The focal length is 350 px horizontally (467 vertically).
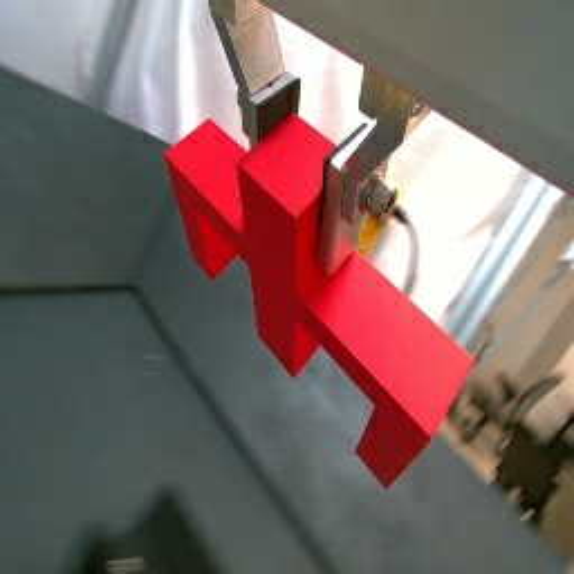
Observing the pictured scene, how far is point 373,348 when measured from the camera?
13.2cm

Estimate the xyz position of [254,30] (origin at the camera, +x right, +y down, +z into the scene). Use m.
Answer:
(-0.009, -0.065, 0.117)

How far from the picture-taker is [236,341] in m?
0.531

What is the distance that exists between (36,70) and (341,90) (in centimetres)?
72.4

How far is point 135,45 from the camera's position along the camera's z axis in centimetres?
75.1

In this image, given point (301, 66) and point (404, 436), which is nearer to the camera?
point (404, 436)

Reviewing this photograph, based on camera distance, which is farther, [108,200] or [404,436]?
[108,200]

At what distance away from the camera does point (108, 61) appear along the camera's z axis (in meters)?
0.799

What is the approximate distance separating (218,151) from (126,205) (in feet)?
1.442

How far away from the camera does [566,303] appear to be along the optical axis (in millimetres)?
2874

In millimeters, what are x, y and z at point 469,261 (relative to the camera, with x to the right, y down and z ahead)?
(263, -29, 483)

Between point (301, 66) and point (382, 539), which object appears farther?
point (301, 66)

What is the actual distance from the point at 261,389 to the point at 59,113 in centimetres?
39.5

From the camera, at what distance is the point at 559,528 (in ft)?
6.358

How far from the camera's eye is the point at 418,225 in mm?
519

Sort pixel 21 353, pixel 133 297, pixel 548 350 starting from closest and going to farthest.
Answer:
1. pixel 21 353
2. pixel 133 297
3. pixel 548 350

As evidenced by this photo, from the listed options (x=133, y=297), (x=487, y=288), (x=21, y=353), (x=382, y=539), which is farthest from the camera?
(x=133, y=297)

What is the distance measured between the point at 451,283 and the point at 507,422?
2586 millimetres

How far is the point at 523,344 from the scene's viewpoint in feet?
9.912

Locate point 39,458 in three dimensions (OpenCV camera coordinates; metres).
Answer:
(-0.216, 0.114, 0.312)

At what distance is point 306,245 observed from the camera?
0.129m

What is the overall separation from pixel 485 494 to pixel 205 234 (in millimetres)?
440

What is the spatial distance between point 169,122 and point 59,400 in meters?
0.476
